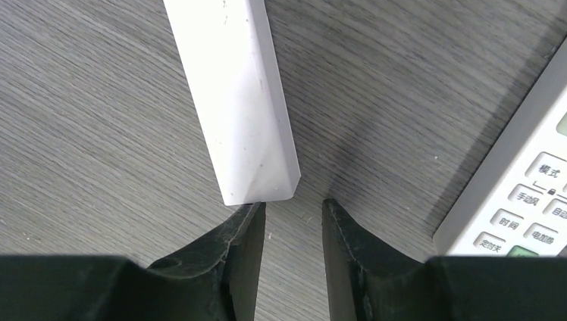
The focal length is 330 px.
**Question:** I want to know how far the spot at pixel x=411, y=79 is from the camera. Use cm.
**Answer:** ~12.4 cm

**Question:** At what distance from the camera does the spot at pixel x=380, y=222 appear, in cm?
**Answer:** ~14.8 cm

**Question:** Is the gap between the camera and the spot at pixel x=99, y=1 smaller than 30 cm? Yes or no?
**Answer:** yes

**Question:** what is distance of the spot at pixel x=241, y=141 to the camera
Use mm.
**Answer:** ~118 mm

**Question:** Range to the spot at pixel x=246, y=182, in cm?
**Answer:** ~12.4 cm

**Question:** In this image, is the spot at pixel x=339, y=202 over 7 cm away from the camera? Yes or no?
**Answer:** yes

